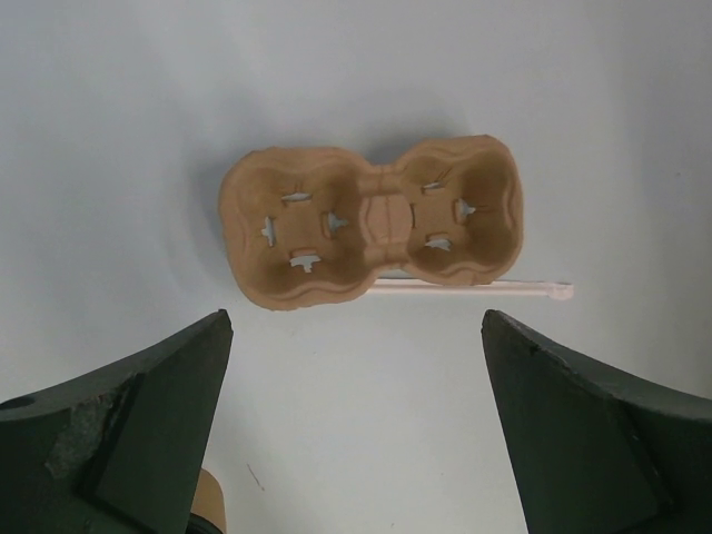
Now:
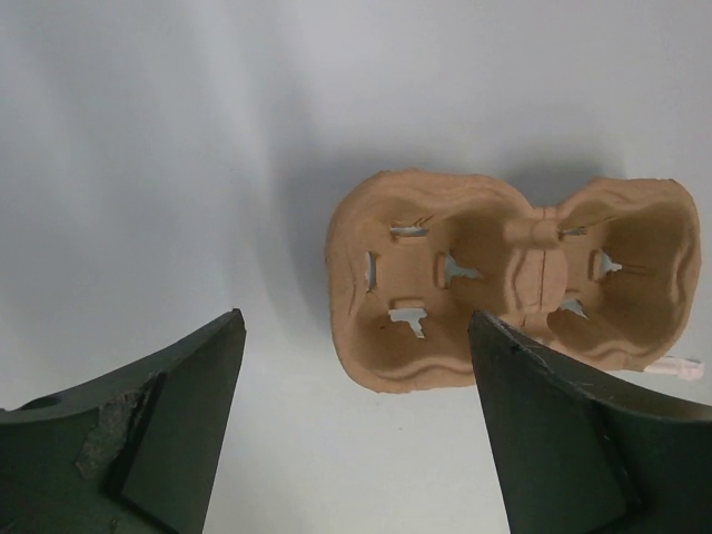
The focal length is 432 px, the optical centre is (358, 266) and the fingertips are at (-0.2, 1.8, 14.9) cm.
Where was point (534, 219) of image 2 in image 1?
[375, 174]
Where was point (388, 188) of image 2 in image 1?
[258, 163]
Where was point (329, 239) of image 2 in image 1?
[220, 202]
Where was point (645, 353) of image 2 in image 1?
[491, 270]
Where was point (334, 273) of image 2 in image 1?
[226, 225]
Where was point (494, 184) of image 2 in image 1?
[338, 151]
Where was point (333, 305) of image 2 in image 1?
[228, 248]
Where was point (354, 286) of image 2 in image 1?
[244, 234]
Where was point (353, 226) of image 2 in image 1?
[238, 193]
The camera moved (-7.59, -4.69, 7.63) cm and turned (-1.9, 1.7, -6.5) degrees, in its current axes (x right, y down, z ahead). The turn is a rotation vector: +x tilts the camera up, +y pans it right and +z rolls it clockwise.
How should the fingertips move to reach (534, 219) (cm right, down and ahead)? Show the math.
In image 1: (375, 174)
Lens distortion: small
With the camera's turn undone = (375, 174) rotated by (1.9, -1.7, 6.5) degrees = (373, 161)
Shift in x = 373 - 534 = -161 px
Pixels from centre = 373 - 358 = 15 px
Depth = (focal length * move right - pixels from centre * move ahead) / shift = (432 * (-7.59) - 15 * 7.63) / (-161) = (-3278.88 - 114.45) / (-161) = -3393.33 / (-161) = 21.1 cm
Right of the camera = (x - centre x) * depth / focal length = (534 - 358) * 21.1 / 432 = 8.6 cm
Down from the camera = (y - centre y) * depth / focal length = (219 - 266) * 21.1 / 432 = -2.3 cm
Offset = (right, down, depth) - fingertips = (8.6, -2.3, 21.1) - (-0.2, 1.8, 14.9) = (8.8, -4.1, 6.2) cm
Between the fingers? no
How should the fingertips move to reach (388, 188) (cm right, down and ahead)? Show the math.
In image 1: (258, 163)
Lens distortion: small
With the camera's turn undone = (258, 163) rotated by (1.9, -1.7, 6.5) degrees = (257, 135)
Shift in x = 257 - 388 = -131 px
Pixels from centre = 257 - 358 = -101 px
Depth = (focal length * move right - pixels from centre * move ahead) / shift = (432 * (-7.59) - (-101) * 7.63) / (-131) = (-3278.88 - (-770.63)) / (-131) = -2508.25 / (-131) = 19.1 cm
Right of the camera = (x - centre x) * depth / focal length = (388 - 358) * 19.1 / 432 = 1.3 cm
Down from the camera = (y - centre y) * depth / focal length = (188 - 266) * 19.1 / 432 = -3.4 cm
Offset = (right, down, depth) - fingertips = (1.3, -3.4, 19.1) - (-0.2, 1.8, 14.9) = (1.5, -5.2, 4.2) cm
Between the fingers? no
